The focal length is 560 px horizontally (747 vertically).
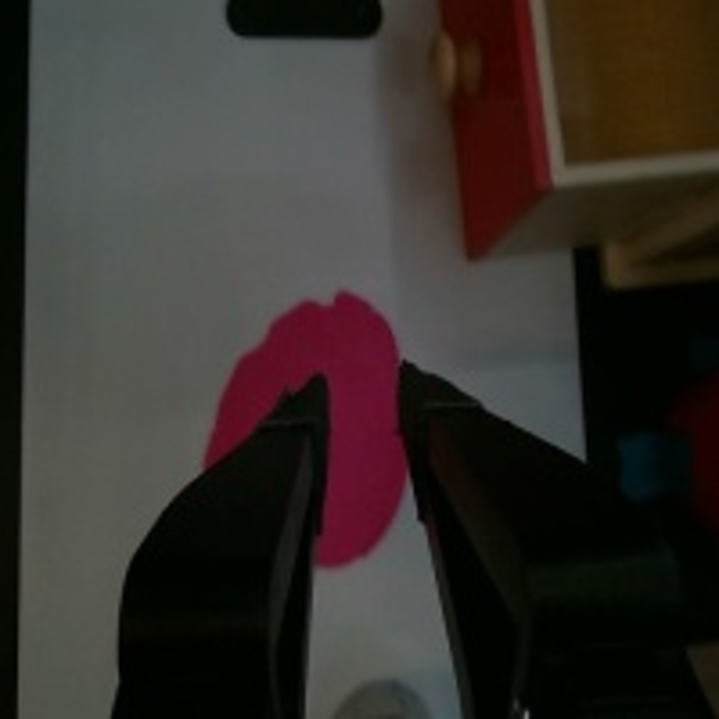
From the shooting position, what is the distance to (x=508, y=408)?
31.1 cm

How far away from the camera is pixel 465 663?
10.6 cm

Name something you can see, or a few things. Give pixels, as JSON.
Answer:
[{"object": "dough", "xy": [364, 451]}]

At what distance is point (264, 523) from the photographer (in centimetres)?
8.2

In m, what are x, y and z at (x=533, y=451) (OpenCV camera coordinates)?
(0.030, 0.012, 0.098)

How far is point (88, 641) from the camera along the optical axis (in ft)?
0.89

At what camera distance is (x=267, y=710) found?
70 millimetres

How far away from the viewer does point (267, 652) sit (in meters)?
0.07

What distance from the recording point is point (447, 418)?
0.365ft

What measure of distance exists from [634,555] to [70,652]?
277 millimetres

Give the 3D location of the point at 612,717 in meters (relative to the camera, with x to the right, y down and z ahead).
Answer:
(0.030, 0.032, 0.070)

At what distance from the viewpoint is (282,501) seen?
0.09 meters
